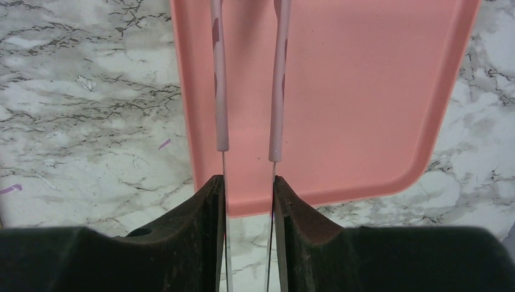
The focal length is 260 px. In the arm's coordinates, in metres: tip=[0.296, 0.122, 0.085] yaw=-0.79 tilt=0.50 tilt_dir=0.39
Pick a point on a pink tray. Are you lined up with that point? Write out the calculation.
Pink tray: at (376, 50)
Where the gripper would land: (235, 137)
Error right in the image ≈ 0.113 m
Error up in the image ≈ 0.063 m
Image right, in the arm's axes = (cos(yaw), sin(yaw)) = (cos(-0.79), sin(-0.79)) = (0.704, -0.710)
Image up, in the arm's axes = (-sin(yaw), cos(yaw)) = (0.710, 0.704)
Move = error right · image right + error up · image up = 0.113 · (0.704, -0.710) + 0.063 · (0.710, 0.704) = (0.124, -0.036) m
Target = tip + move = (0.296, 0.122) + (0.124, -0.036) = (0.420, 0.086) m
Length of the move = √(0.124² + (-0.036)²) = 0.129 m
Lined up (within 0.02 m)? 0.129 ≥ 0.02, so no
